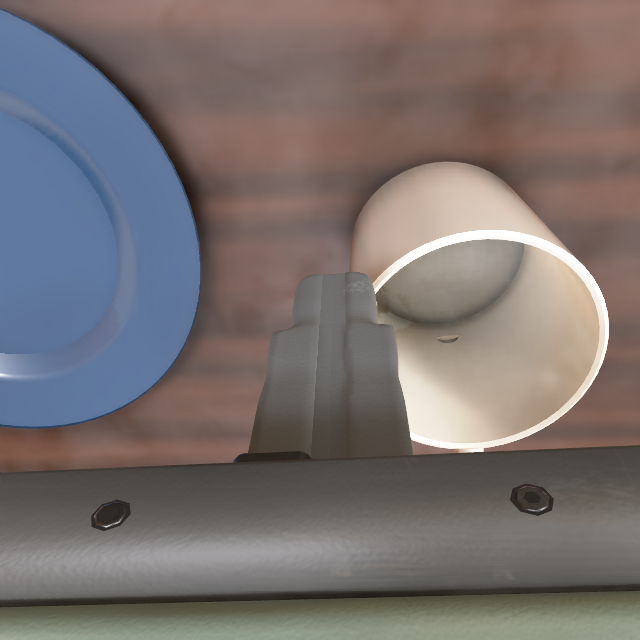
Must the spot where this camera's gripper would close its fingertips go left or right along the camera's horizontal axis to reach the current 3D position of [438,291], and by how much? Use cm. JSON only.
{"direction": "right", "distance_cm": 5.5}

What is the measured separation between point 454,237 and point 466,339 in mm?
110

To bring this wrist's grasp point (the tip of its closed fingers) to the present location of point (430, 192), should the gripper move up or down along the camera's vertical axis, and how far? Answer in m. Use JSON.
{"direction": "up", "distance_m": 0.045}

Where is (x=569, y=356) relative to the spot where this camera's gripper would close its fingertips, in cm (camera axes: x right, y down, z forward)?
(9.0, 1.8, 6.0)

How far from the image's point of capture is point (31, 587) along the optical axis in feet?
0.210

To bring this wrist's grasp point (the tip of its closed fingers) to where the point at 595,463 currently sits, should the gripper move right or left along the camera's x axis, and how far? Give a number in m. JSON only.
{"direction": "right", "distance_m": 0.029}

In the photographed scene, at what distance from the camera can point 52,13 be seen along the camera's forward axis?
244mm

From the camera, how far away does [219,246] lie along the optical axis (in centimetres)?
29.3

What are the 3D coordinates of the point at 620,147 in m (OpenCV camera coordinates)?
(0.134, -0.077, 0.262)

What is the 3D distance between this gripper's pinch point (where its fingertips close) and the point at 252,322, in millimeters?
156

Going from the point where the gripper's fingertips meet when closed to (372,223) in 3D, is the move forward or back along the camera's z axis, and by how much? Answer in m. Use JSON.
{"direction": "forward", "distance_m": 0.078}

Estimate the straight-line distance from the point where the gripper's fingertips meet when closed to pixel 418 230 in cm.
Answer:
5.3

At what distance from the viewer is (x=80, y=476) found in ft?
0.258

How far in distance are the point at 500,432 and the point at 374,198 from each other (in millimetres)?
115

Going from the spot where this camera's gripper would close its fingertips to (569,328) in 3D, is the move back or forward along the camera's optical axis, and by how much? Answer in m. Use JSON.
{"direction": "forward", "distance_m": 0.064}

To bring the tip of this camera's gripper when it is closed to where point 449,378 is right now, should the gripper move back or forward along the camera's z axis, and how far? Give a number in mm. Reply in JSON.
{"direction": "forward", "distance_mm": 99}

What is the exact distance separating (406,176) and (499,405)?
0.106m

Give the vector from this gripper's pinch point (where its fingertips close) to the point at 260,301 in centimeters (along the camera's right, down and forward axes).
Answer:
(-3.6, -0.6, 14.4)

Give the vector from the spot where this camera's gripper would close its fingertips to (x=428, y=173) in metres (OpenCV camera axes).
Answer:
(0.042, -0.058, 0.087)

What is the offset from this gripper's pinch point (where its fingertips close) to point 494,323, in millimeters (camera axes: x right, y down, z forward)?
(79, 6, 120)
